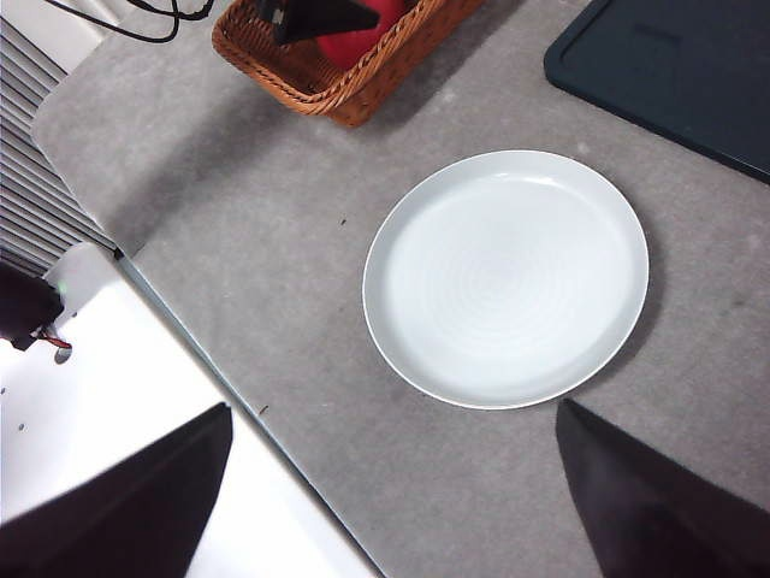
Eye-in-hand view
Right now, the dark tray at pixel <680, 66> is 37.6 centimetres from the gripper tips.
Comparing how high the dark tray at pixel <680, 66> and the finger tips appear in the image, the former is higher.
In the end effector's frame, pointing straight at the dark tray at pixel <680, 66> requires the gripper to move up.
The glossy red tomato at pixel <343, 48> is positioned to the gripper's left.
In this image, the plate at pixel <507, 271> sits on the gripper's right.
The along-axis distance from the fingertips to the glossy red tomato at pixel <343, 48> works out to 39.1 centimetres.
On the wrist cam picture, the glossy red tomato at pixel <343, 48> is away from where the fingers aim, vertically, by 9.4 centimetres up.
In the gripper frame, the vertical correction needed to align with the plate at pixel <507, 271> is 5.1 centimetres down.
